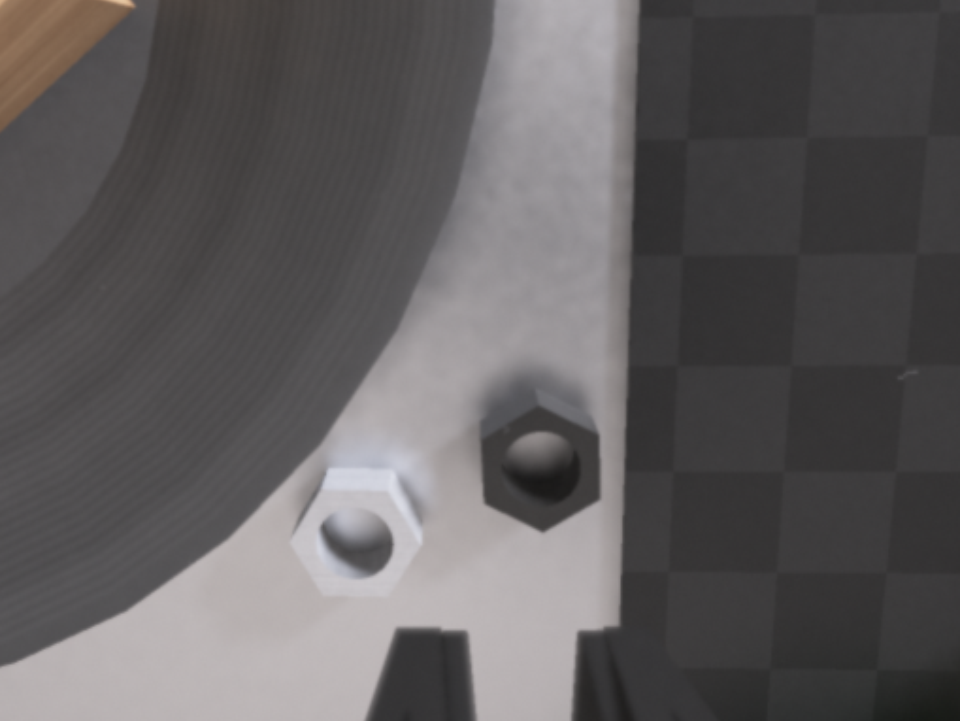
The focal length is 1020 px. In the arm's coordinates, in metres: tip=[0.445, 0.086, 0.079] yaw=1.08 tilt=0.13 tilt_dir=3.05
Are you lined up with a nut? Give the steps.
Nut: pixel (557, 491)
Going straight down, the gripper lands at: (497, 471)
Gap right in the image ≈ 0.009 m
Gap up in the image ≈ -0.003 m
Image right, in the arm's axes = (cos(yaw), sin(yaw)) = (cos(1.08), sin(1.08)) = (0.471, 0.882)
Image up, in the arm's axes = (-sin(yaw), cos(yaw)) = (-0.882, 0.471)
Move = gap right * image right + gap up * image up = 0.009 * (0.471, 0.882) + (-0.003) * (-0.882, 0.471) = (0.007, 0.007) m
Goal = tip + move = (0.445, 0.086) + (0.007, 0.007) = (0.452, 0.093) m
Distance to move = sqrt(0.007^2 + 0.007^2) = 0.010 m
Lined up (within 0.02 m)? 0.010 < 0.02, so yes
